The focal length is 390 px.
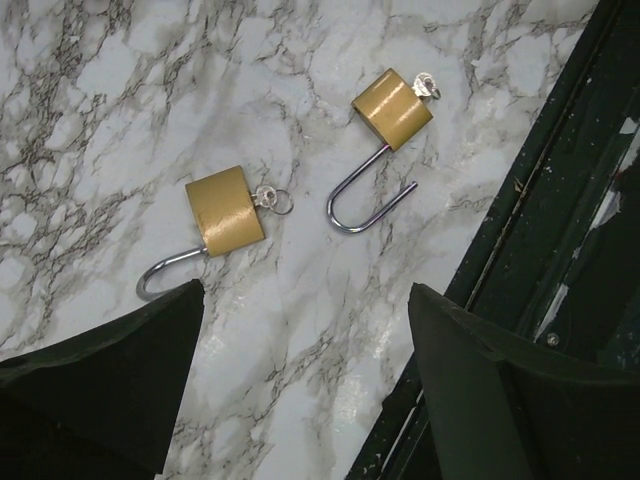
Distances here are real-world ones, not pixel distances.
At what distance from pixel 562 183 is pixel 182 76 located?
14.01 inches

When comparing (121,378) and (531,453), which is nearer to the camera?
(531,453)

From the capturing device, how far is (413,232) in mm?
349

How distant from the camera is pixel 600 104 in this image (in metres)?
0.353

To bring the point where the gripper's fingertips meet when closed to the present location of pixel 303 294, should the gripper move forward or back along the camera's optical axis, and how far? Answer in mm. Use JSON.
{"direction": "forward", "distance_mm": 199}

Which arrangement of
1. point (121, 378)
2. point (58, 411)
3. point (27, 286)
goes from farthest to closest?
point (27, 286) > point (121, 378) > point (58, 411)

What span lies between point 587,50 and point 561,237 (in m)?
0.172

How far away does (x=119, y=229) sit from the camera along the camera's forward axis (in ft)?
1.135

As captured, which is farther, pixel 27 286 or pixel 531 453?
pixel 27 286

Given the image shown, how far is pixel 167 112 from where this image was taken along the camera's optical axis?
34.7 centimetres

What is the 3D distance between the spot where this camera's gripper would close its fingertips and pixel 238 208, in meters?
0.197

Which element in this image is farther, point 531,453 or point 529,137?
point 529,137

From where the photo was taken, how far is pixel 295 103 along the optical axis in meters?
0.348

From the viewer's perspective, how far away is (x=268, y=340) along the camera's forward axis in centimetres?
34.7

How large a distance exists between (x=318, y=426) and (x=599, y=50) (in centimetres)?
42.5

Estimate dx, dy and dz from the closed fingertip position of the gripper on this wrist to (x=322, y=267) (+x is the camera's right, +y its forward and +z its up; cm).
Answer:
(0.6, 19.9, -0.1)

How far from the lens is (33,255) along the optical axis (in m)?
0.345

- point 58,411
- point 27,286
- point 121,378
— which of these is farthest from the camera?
point 27,286

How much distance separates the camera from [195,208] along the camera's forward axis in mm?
329

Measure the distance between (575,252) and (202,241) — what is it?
335 millimetres

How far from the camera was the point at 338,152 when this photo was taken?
349 mm

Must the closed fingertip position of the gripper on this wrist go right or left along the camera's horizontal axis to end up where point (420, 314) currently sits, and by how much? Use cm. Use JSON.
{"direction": "right", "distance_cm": 3.9}

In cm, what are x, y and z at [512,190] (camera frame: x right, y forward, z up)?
(17.2, 35.3, 4.9)

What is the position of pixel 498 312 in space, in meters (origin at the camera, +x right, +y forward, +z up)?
(0.159, 0.351, -0.061)

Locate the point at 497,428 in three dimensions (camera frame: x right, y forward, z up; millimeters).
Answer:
(34, 77, -36)

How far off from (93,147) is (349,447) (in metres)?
0.352

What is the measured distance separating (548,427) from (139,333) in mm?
88
